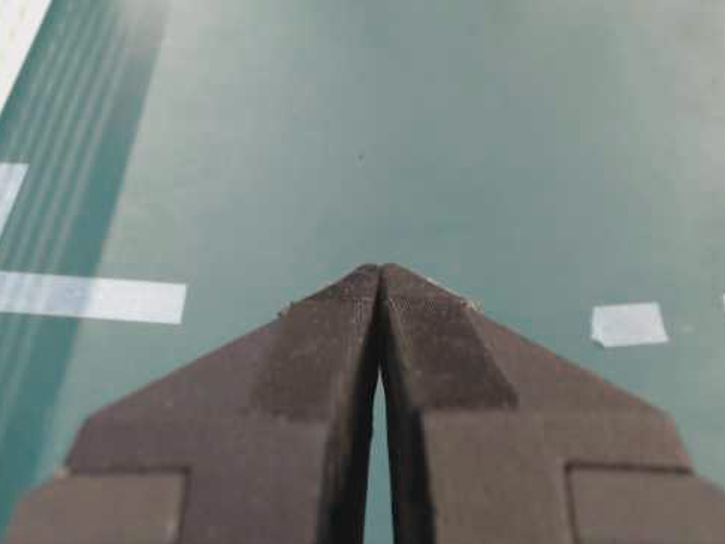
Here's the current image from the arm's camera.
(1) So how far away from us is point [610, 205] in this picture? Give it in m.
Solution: 0.373 m
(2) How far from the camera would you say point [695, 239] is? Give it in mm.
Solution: 364 mm
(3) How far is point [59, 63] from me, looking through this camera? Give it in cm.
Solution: 40.3 cm
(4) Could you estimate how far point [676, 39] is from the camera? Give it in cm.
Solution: 45.6 cm
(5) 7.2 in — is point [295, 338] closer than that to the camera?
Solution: yep
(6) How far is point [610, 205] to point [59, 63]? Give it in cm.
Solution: 23.7 cm
